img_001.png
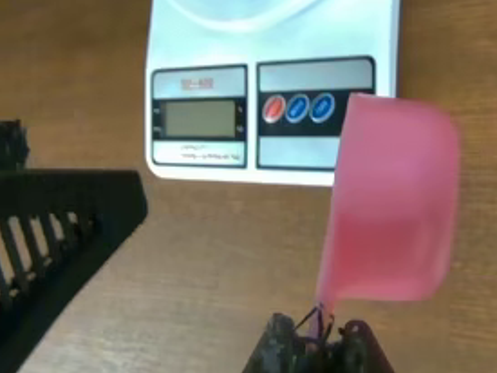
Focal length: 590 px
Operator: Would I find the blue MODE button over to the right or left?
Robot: right
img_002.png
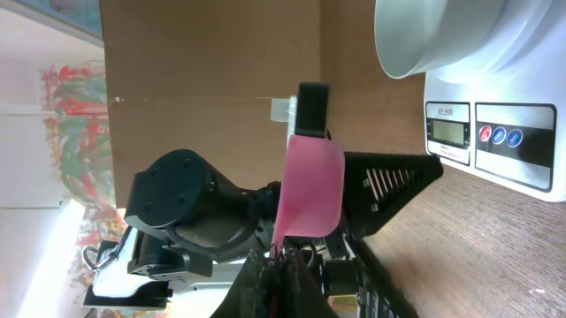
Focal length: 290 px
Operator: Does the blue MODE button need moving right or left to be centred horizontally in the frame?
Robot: left
